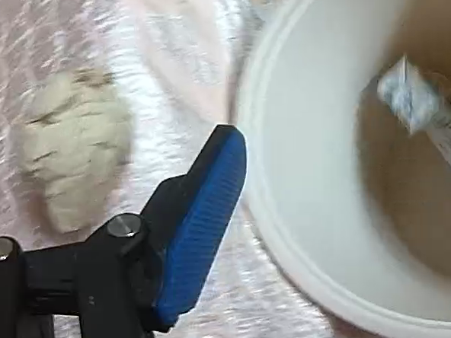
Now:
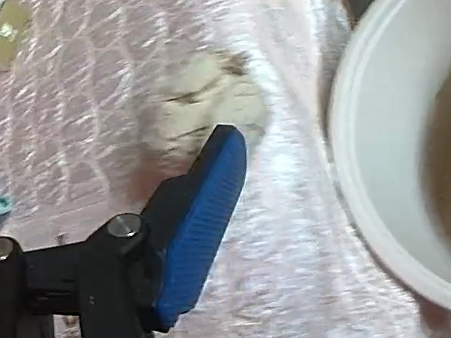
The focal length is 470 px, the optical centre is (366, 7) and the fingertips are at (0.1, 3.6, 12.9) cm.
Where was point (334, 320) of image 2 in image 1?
out of view
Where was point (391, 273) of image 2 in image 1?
[299, 288]
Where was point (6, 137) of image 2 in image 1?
out of view
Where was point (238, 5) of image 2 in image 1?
[122, 19]
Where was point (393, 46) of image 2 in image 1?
[306, 44]
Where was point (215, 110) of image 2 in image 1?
[64, 131]
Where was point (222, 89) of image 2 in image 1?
[76, 109]
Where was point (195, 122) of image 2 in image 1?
[50, 144]
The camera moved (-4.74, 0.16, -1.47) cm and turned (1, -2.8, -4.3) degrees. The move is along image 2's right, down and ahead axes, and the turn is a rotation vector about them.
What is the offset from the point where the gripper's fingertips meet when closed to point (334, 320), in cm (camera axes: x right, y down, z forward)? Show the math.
Match in image 1: out of view, so can't triangulate
Estimated depth ≈ 14.3 cm
Right of the camera ≈ -1.2 cm
Down from the camera ≈ 11.4 cm
Offset = (right, down, depth) − fingertips = (-1.2, 11.4, 14.3) − (0.1, 3.6, 12.9) = (-1.3, 7.8, 1.4) cm
Between the fingers? no
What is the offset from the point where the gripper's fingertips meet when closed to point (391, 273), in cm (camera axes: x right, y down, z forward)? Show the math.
Match in image 1: (299, 288)
Lens distortion: too large to triangulate
Estimated depth ≈ 21.9 cm
Right of the camera ≈ 1.3 cm
Down from the camera ≈ 14.0 cm
Offset = (right, down, depth) − fingertips = (1.3, 14.0, 21.9) − (0.1, 3.6, 12.9) = (1.2, 10.4, 9.0) cm
Between the fingers? no
